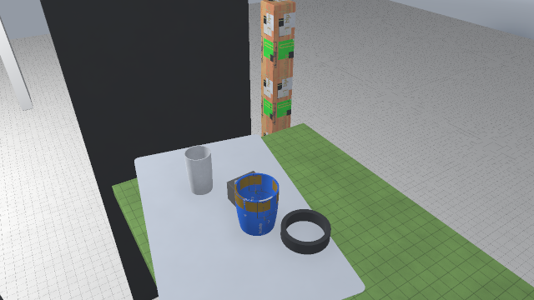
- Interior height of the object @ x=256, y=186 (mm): 87
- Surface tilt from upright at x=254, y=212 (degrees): 2
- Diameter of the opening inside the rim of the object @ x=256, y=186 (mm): 76
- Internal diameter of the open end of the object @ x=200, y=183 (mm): 51
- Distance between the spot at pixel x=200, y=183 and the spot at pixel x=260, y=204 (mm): 184
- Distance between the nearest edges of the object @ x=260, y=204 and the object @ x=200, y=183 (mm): 96
